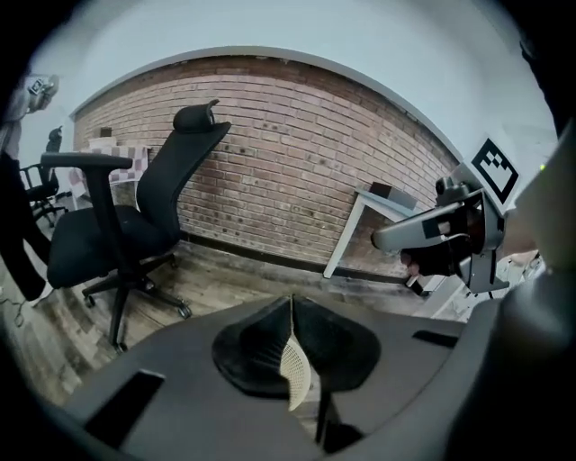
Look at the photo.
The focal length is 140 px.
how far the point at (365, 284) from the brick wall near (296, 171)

Best guess: 116.4 centimetres.

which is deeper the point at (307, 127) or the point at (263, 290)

The point at (263, 290) is farther.

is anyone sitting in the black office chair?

no, it's empty

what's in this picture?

a wide fisheye view of a room with a black office chair, a brick wall and a handheld or robotic gripper device on the right.

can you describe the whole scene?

it's a fisheye view of an indoor space with a wood-look floor and a reddish brick wall under a pale upper area. a black office chair stands on the left, and a grey and black device is on the right near a black and white square marker. dark gripper parts fill the bottom, with a pale perforated piece in the middle.

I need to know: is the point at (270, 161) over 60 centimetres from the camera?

Yes

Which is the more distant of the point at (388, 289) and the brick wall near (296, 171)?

I'd go with the point at (388, 289).

